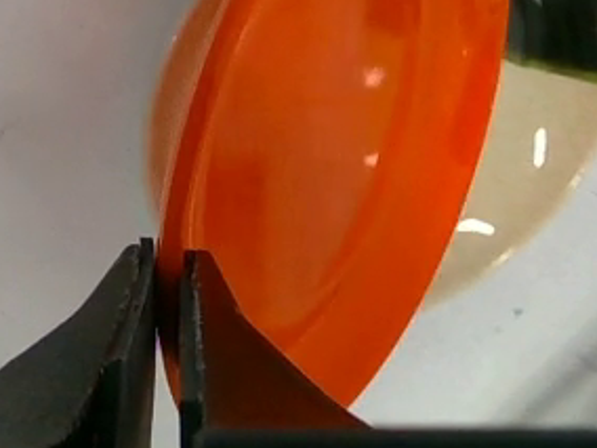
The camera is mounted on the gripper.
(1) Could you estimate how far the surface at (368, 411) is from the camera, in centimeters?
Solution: The surface at (368, 411) sits about 33.8 cm away.
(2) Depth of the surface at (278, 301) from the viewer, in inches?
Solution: About 8.3 in from the camera.
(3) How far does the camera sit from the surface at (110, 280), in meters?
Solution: Maybe 0.123 m.
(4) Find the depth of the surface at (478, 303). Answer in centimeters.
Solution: 32.6 cm from the camera.
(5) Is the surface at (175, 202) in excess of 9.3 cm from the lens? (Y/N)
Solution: Y
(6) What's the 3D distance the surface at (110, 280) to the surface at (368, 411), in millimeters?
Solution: My estimate is 232 mm.
